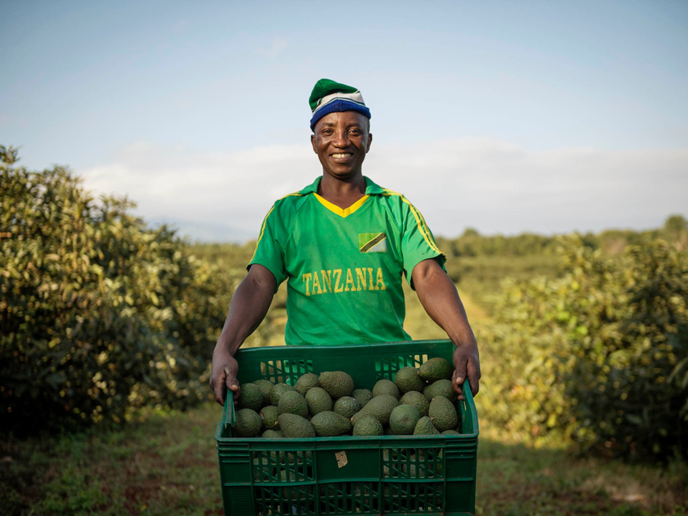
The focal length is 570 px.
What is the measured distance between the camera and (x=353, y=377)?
7.72 feet

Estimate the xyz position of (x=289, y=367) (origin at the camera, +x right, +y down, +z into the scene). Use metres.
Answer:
(-0.22, 0.45, 2.34)

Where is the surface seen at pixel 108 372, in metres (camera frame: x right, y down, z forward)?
(-2.22, 1.08, 5.40)

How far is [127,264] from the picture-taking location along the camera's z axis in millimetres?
6289

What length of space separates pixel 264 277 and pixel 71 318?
11.3 feet

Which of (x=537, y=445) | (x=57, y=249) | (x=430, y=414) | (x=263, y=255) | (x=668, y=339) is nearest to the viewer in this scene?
(x=430, y=414)

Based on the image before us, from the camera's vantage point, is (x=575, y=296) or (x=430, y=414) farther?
(x=575, y=296)

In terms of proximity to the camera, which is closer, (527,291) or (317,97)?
(317,97)

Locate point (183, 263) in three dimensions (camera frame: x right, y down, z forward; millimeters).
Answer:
(-2219, 77, 7910)

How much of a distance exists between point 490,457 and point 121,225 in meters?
4.68

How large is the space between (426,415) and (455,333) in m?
0.34

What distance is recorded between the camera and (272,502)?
5.64 ft

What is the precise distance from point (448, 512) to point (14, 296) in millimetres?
4467

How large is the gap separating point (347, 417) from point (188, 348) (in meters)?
6.24

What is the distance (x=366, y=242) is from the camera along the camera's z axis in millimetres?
2473

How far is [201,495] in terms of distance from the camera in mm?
4078

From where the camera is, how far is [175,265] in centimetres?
751

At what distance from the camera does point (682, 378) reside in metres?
4.55

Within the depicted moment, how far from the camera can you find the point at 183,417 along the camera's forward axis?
21.4 ft

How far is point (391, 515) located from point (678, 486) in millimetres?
3759

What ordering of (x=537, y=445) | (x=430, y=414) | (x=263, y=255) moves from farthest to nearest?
1. (x=537, y=445)
2. (x=263, y=255)
3. (x=430, y=414)

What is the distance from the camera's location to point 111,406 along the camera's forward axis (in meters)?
5.56

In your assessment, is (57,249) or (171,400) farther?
(171,400)
